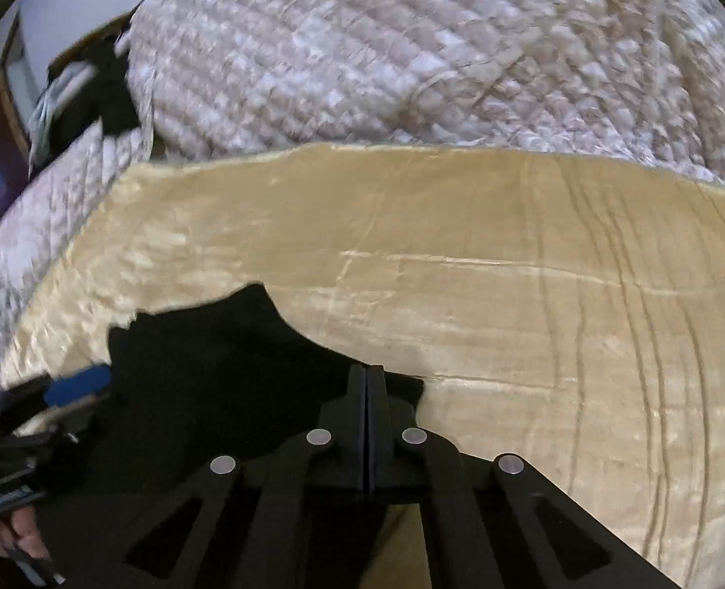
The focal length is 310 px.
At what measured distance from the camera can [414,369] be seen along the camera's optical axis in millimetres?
130

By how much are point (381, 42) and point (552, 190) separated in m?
0.247

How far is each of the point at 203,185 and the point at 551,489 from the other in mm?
429

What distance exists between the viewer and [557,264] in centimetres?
14.8

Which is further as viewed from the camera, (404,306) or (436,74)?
(436,74)

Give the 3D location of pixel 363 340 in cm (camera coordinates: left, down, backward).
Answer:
(0.0, 2.2, -14.6)

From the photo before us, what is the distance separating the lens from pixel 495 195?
0.663ft

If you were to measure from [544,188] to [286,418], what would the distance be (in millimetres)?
231

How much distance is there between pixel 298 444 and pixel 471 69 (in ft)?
1.111

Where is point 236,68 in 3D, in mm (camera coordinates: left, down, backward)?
(179, -320, -321)

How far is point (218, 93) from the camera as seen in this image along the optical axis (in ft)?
1.139

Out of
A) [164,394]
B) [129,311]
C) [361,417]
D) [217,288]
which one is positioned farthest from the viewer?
[129,311]

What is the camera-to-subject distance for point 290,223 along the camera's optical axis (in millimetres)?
233

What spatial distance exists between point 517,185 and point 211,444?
255 millimetres

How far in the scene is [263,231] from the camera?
0.236m

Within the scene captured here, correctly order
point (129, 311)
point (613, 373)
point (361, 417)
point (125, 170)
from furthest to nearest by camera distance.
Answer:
point (125, 170), point (129, 311), point (613, 373), point (361, 417)

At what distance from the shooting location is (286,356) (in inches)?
5.24

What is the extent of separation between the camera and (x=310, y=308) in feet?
0.548

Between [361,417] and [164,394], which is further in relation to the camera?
[164,394]

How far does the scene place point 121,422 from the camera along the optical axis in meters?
0.125

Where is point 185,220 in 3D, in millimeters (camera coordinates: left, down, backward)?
(202, -85, -302)

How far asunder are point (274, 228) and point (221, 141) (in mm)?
282
